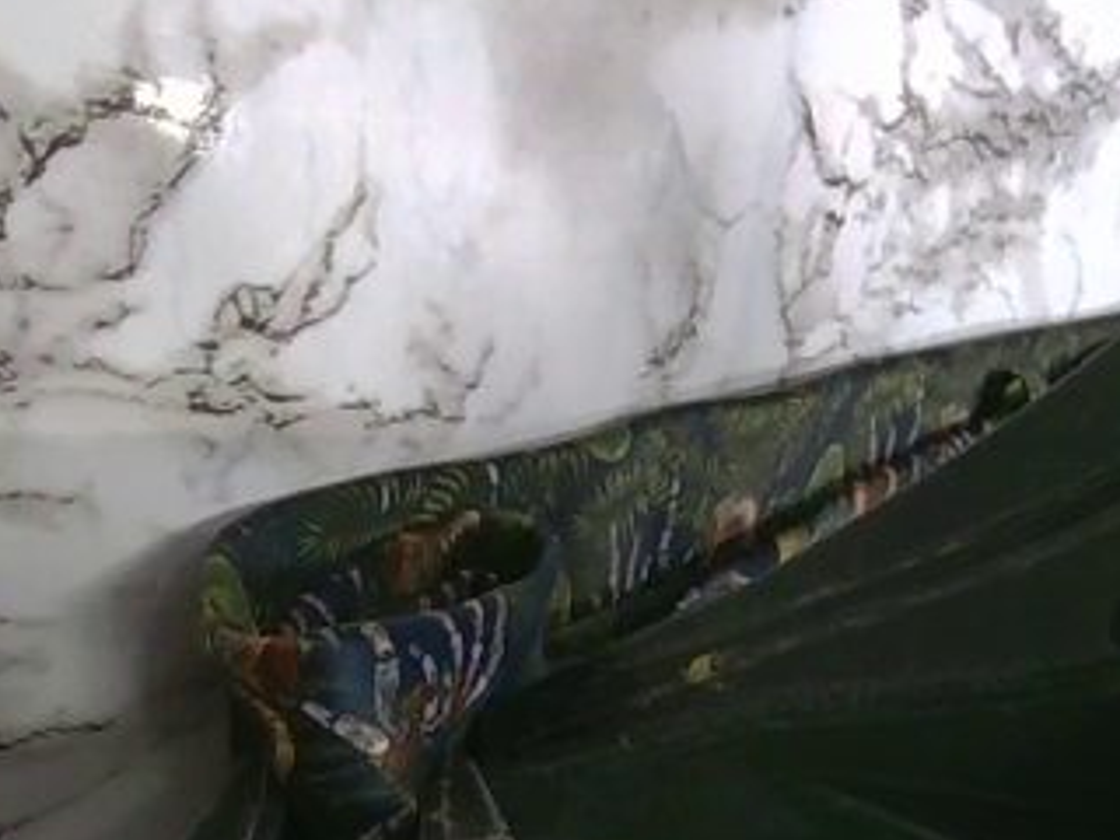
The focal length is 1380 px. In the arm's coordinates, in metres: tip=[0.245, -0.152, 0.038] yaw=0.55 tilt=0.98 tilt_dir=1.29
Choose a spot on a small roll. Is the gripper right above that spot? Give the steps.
Small roll: pixel (358, 635)
Where the gripper would land: (209, 731)
Gap right in the picture ~ -0.014 m, after correcting for the viewing angle (in raw pixels, the point is right of the landing spot)
Gap up in the picture ~ 0.024 m
Picture right, in the arm's axes = (cos(yaw), sin(yaw)) = (cos(0.55), sin(0.55)) = (0.853, 0.523)
Picture up, in the arm's axes = (-sin(yaw), cos(yaw)) = (-0.523, 0.853)
Move = gap right * picture right + gap up * picture up = -0.014 * (0.853, 0.523) + 0.024 * (-0.523, 0.853) = (-0.024, 0.013) m
Goal = tip + move = (0.245, -0.152) + (-0.024, 0.013) = (0.221, -0.139) m
Distance to move = sqrt((-0.024)**2 + 0.013**2) = 0.027 m
Lined up (within 0.02 m)? 0.027 >= 0.02, so no
